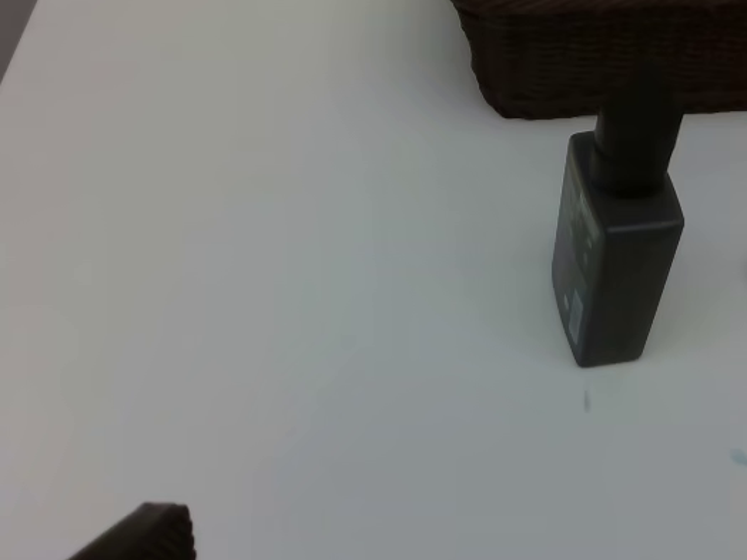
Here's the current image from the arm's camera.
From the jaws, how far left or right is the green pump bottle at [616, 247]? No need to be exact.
Right 58 mm
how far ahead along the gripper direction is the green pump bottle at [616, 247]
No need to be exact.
About 222 mm
